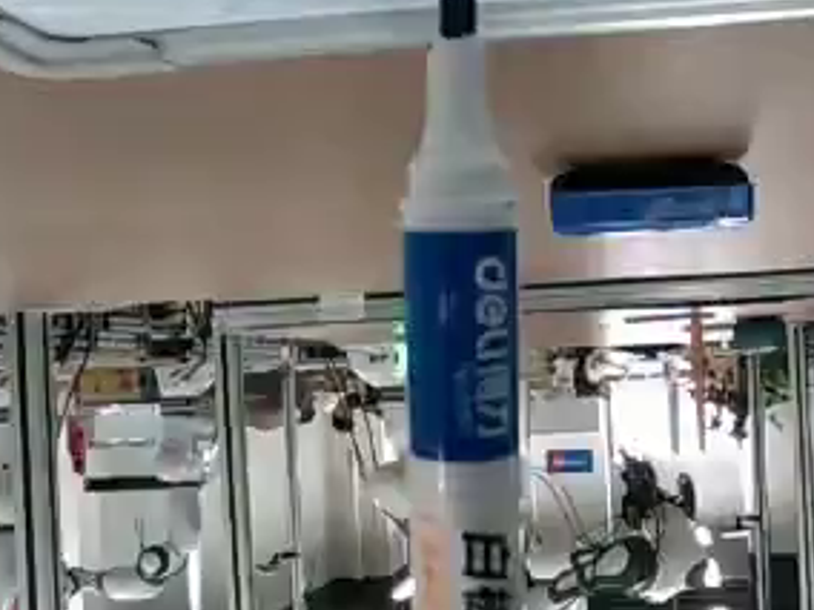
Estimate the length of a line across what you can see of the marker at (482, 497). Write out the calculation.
Physical span ~ 1.3 cm
Edge pixels: (414, 499), (520, 497)
Span in the image = sqrt((520 - 414)**2 + (499 - 497)**2) = 106 px
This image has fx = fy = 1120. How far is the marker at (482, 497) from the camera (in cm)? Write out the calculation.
Depth = focal length * physical span / span in the image = 1120 * 1.3 / 106 = 13.7 cm
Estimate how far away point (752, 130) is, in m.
0.49
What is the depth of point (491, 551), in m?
0.13
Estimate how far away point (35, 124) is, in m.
0.41
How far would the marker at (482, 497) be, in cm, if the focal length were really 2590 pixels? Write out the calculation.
Depth = focal length * physical span / span in the image = 2590 * 1.3 / 106 = 31.8 cm
